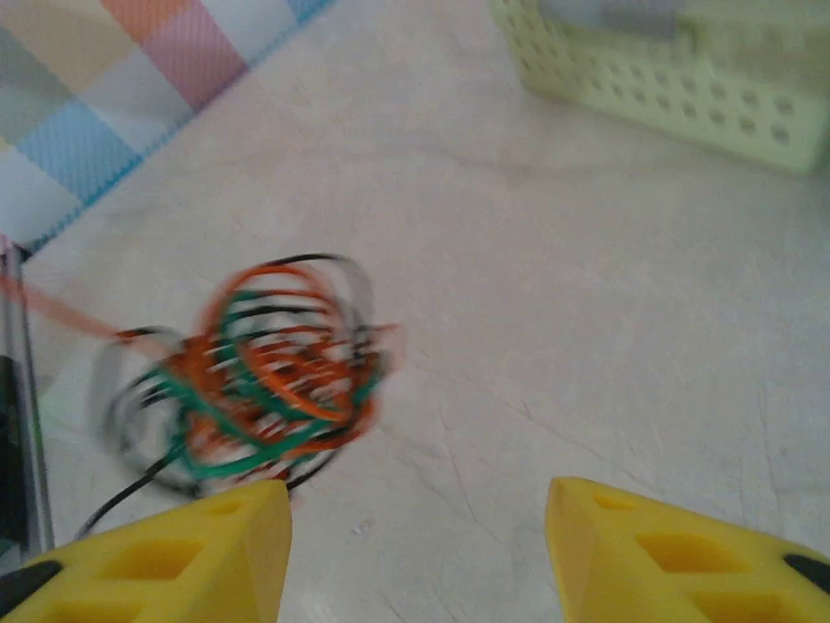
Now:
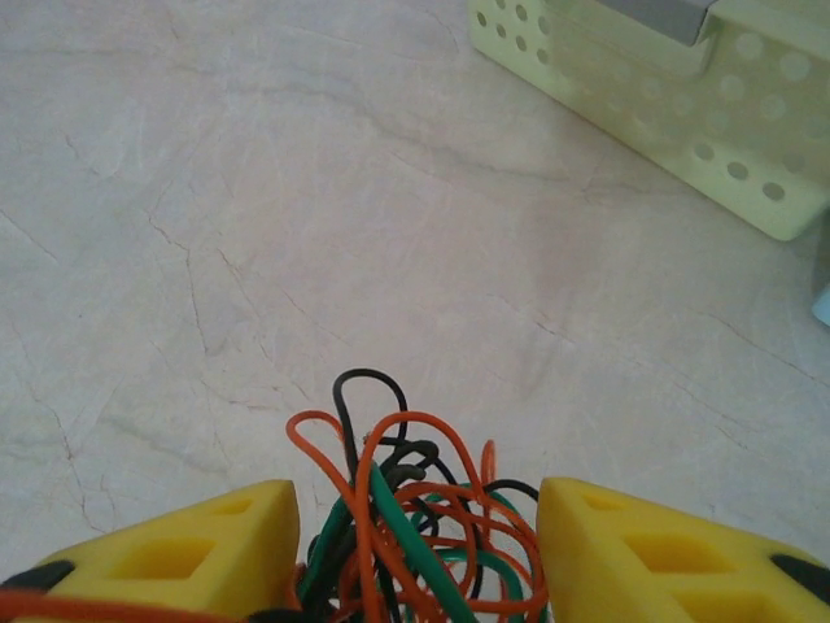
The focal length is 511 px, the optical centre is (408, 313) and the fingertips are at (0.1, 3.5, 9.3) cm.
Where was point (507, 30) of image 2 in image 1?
[546, 67]
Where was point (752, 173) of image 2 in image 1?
[759, 125]
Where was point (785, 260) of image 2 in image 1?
[812, 187]
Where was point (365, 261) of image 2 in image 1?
[461, 258]
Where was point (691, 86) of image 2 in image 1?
[690, 70]
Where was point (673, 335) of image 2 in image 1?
[715, 262]
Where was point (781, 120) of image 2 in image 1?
[763, 78]
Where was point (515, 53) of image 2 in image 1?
[556, 82]
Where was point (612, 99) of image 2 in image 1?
[635, 96]
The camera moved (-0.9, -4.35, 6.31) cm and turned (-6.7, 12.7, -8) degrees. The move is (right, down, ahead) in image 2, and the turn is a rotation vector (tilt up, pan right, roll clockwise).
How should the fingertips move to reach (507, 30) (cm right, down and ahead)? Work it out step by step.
Match in image 1: (546, 67)
Lens distortion: small
Without the rotation = (546, 67) rotated by (6.7, -12.7, 8) degrees = (472, 16)
Parallax in x = 472 - 507 = -35 px
Pixels from centre = 472 - 408 = 64 px
Depth = (focal length * move right - pixels from centre * move ahead) / parallax = (511 * (-0.9) - 64 * 6.31) / (-35) = (-459.9 - 403.84) / (-35) = -863.74 / (-35) = 24.7 cm
Right of the camera = (x - centre x) * depth / focal length = (507 - 408) * 24.7 / 511 = 4.8 cm
Down from the camera = (y - centre y) * depth / focal length = (30 - 313) * 24.7 / 511 = -13.7 cm
From the fingertips = (right, down, depth) - fingertips = (4.8, -13.7, 24.7) - (0.1, 3.5, 9.3) = (4.7, -17.2, 15.4) cm
Between the fingers? no
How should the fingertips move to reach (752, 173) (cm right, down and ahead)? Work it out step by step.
Match in image 1: (759, 125)
Lens distortion: small
Without the rotation = (759, 125) rotated by (6.7, -12.7, 8) degrees = (647, 122)
Parallax in x = 647 - 752 = -105 px
Pixels from centre = 647 - 408 = 239 px
Depth = (focal length * move right - pixels from centre * move ahead) / parallax = (511 * (-0.9) - 239 * 6.31) / (-105) = (-459.9 - 1508.09) / (-105) = -1967.99 / (-105) = 18.7 cm
Right of the camera ~ 12.7 cm
Down from the camera ~ -5.2 cm
From the fingertips = (right, down, depth) - fingertips = (12.7, -5.2, 18.7) - (0.1, 3.5, 9.3) = (12.6, -8.7, 9.4) cm
Between the fingers? no
